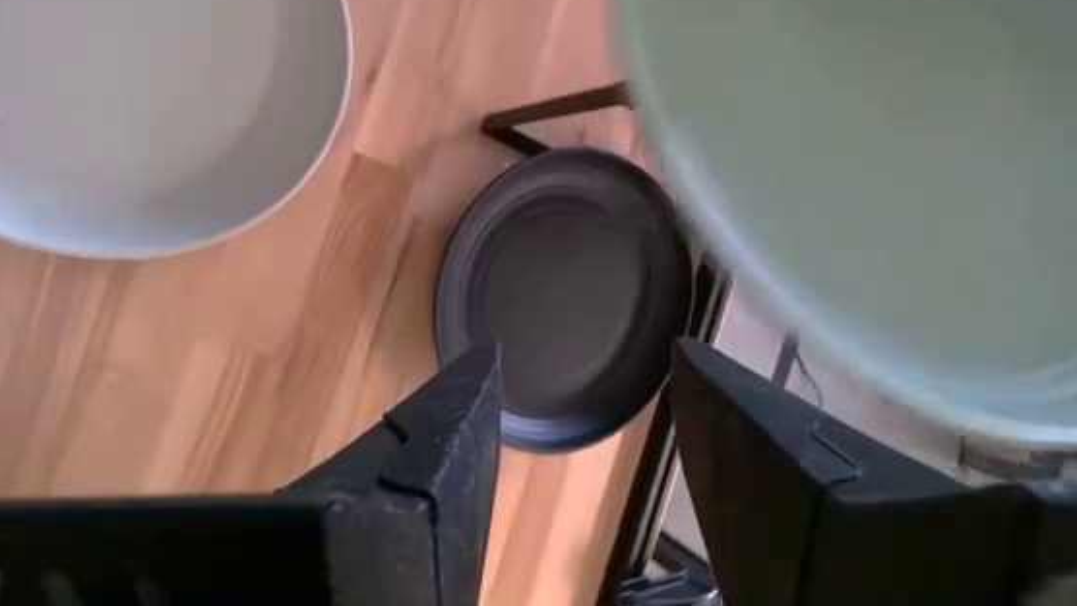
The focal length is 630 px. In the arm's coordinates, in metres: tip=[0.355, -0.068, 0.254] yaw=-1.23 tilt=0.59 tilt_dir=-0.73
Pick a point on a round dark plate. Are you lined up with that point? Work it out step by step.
Round dark plate: at (566, 275)
Where the gripper would land: (304, 253)
Offset right in the picture ≈ 0.166 m
Offset up in the picture ≈ -0.022 m
Picture right, in the arm's axes = (cos(yaw), sin(yaw)) = (cos(-1.23), sin(-1.23)) = (0.334, -0.942)
Picture up, in the arm's axes = (-sin(yaw), cos(yaw)) = (0.942, 0.334)
Move = offset right · picture right + offset up · picture up = 0.166 · (0.334, -0.942) + (-0.022) · (0.942, 0.334) = (0.035, -0.164) m
Target = tip + move = (0.355, -0.068) + (0.035, -0.164) = (0.390, -0.232) m
Length of the move = √(0.035² + (-0.164)²) = 0.168 m
Lined up (within 0.02 m)? 0.168 ≥ 0.02, so no
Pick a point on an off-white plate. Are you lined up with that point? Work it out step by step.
Off-white plate: at (126, 33)
Where the gripper would land: (304, 253)
Offset right in the picture ≈ -0.077 m
Offset up in the picture ≈ 0.104 m
Picture right, in the arm's axes = (cos(yaw), sin(yaw)) = (cos(-1.23), sin(-1.23)) = (0.334, -0.942)
Picture up, in the arm's axes = (-sin(yaw), cos(yaw)) = (0.942, 0.334)
Move = offset right · picture right + offset up · picture up = -0.077 · (0.334, -0.942) + 0.104 · (0.942, 0.334) = (0.072, 0.107) m
Target = tip + move = (0.355, -0.068) + (0.072, 0.107) = (0.427, 0.039) m
Length of the move = √(0.072² + 0.107²) = 0.129 m
Lined up (within 0.02 m)? 0.129 ≥ 0.02, so no
